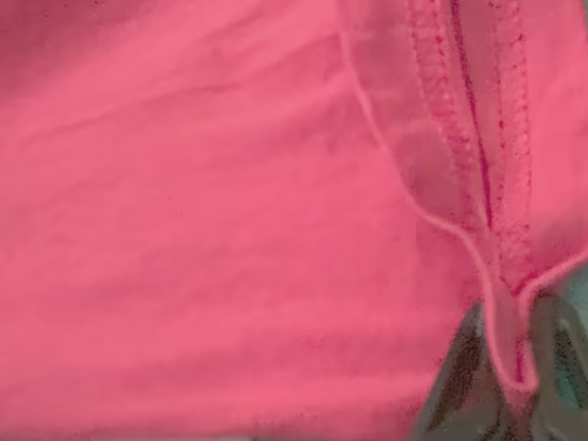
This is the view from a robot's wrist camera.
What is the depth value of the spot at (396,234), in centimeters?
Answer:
It's roughly 11cm from the lens.
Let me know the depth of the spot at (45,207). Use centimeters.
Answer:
Roughly 15cm from the viewpoint.
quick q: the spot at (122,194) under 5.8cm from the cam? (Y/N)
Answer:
N
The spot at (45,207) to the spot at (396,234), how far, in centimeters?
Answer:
Looks like 7cm.
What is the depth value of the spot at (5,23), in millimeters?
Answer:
The spot at (5,23) sits about 173mm away.
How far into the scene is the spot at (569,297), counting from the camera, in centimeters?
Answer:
Depth: 9cm.
